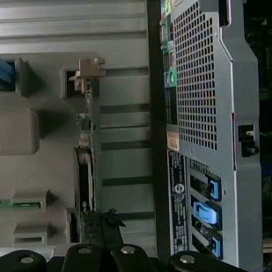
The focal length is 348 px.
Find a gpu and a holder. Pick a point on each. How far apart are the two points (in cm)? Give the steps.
Gpu: pixel (85, 166), depth ≈ 29.8 cm
Holder: pixel (15, 137), depth ≈ 23.2 cm
Gap in the image plane ≈ 5.6 cm
Depth gap = 29.8 - 23.2 = 6.6 cm
Distance = √(gap in the image plane² + depth gap²) = √(5.6² + 6.6²) = 8.7 cm
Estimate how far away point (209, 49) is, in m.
0.241
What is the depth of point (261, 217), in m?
0.214
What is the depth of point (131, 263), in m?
0.099
